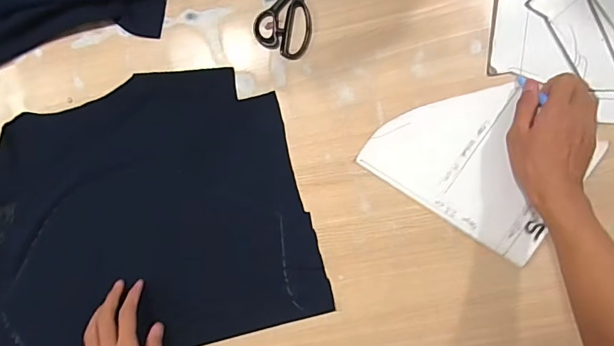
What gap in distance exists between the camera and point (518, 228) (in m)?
0.600

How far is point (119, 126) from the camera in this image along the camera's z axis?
60.7cm

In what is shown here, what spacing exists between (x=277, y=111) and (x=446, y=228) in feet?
0.900

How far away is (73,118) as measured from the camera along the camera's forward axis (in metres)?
0.609

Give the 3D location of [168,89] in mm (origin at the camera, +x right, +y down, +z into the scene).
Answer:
(-193, -117, 603)

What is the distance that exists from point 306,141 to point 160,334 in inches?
12.69

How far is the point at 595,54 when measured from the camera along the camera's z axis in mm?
586

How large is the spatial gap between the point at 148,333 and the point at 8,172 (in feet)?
0.990

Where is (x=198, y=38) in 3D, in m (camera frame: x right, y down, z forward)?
(-0.150, -0.185, 0.595)

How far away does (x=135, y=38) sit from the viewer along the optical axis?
1.953 feet

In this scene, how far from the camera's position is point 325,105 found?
0.603 meters

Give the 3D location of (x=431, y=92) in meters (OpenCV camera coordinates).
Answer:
(0.168, -0.110, 0.604)

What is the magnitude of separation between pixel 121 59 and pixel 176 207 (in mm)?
219

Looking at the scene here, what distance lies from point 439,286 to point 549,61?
12.92 inches

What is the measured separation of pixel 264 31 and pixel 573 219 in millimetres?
427

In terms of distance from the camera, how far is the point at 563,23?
58.2 centimetres

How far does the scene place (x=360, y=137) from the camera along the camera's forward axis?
23.81 inches

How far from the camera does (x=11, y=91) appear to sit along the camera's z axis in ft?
1.972
